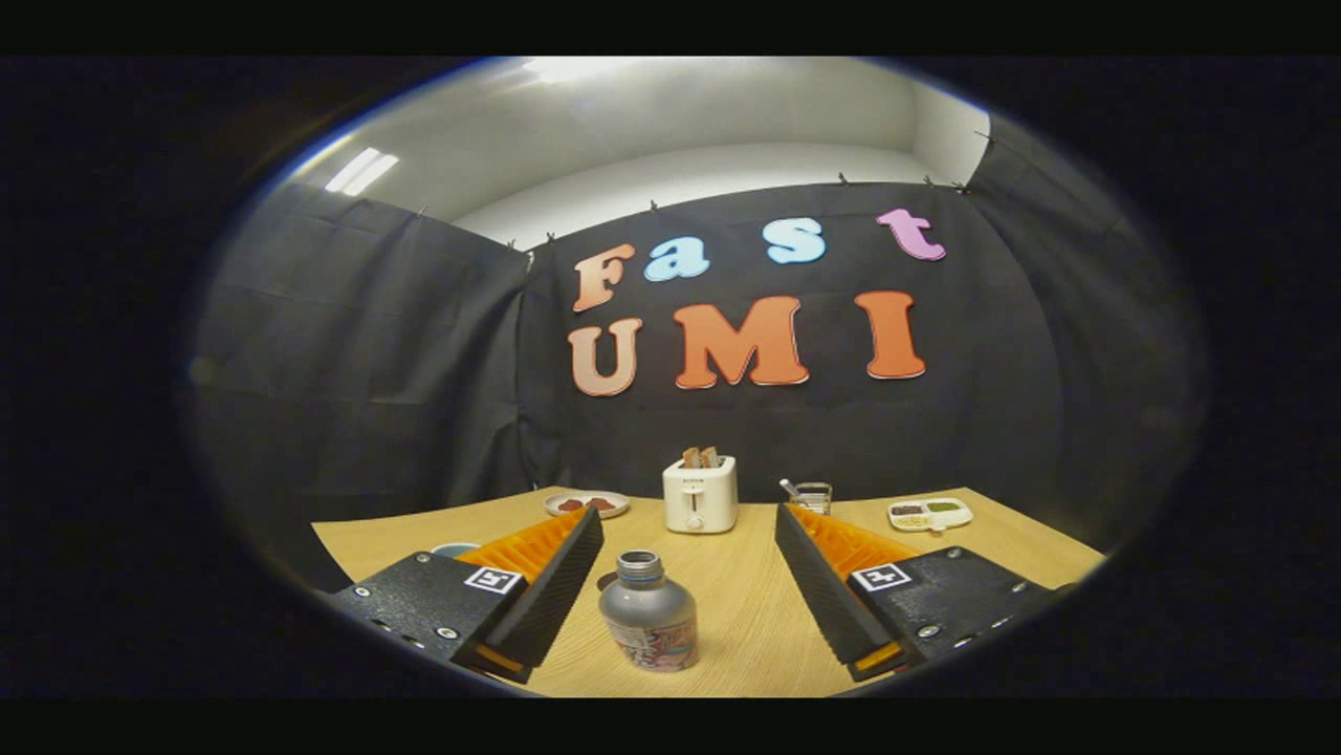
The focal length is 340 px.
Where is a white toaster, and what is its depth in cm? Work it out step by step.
Location: (700, 493)
Endpoints: (665, 498), (737, 493)
Size in the image = √((737 − 665)² + (498 − 493)²) = 72 px
Actual size ≈ 13.8 cm
Depth = focal length × actual size ÷ size in the image = 340 × 13.8 ÷ 72 = 65.2 cm
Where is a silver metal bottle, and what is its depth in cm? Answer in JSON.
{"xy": [647, 613], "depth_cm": 18.9}
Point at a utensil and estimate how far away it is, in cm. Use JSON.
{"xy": [800, 493], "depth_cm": 65.2}
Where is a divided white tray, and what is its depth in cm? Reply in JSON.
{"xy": [930, 513], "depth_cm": 51.1}
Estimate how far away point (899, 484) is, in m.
0.747
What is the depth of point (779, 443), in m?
0.876
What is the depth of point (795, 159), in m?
1.288
